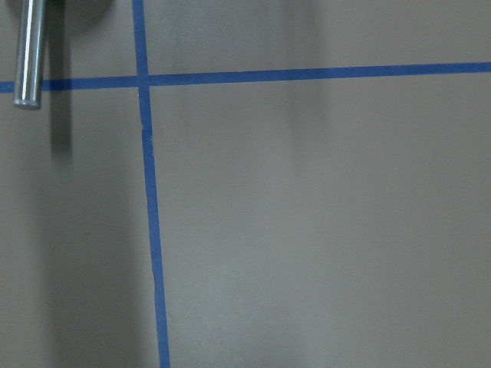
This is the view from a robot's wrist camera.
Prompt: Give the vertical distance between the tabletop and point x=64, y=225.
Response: 0.000 m

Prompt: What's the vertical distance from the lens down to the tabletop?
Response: 0.338 m

